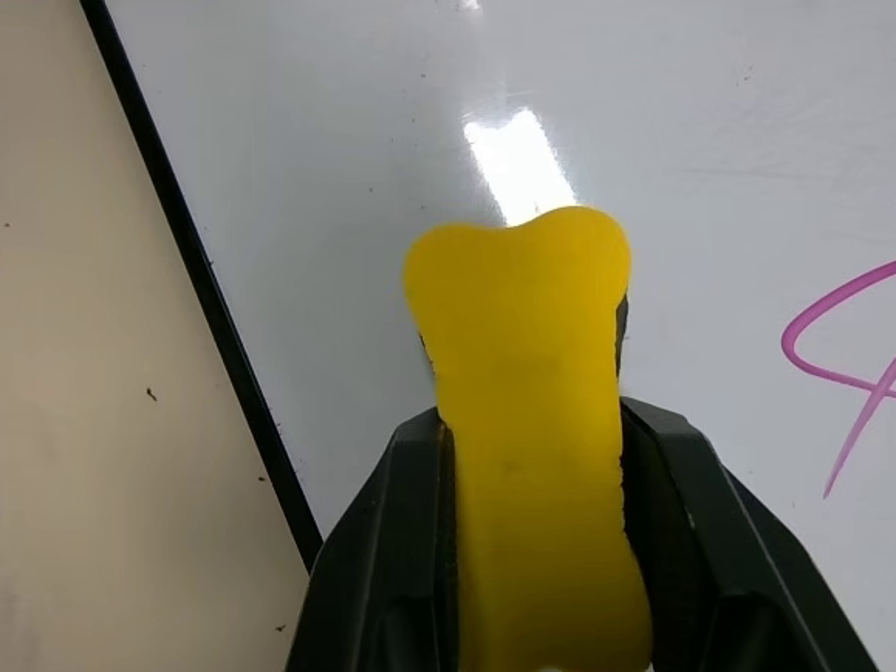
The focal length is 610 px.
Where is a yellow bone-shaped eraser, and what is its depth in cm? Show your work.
Location: (531, 466)
Endpoints: (515, 226), (539, 670)
Size in pixels = √((539 − 515)² + (670 − 226)²) = 445 px
Actual size ≈ 6.0 cm
Depth = focal length × actual size / size in pixels = 610 × 6.0 / 445 = 8.2 cm
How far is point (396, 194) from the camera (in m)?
0.125
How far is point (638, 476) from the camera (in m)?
0.080
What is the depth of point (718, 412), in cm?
11.6
